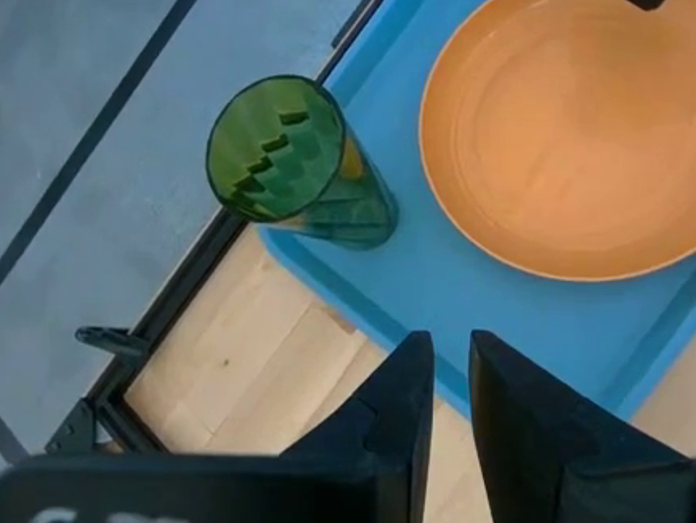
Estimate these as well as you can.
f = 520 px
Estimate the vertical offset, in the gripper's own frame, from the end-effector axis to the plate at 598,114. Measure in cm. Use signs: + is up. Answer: 3
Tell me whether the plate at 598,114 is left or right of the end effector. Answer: right
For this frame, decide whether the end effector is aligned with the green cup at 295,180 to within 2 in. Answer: Nope.
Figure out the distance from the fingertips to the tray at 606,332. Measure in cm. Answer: 31
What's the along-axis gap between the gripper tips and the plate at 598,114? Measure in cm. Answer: 32
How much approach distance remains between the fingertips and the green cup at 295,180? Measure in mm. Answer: 267
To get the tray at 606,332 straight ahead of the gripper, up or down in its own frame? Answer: down
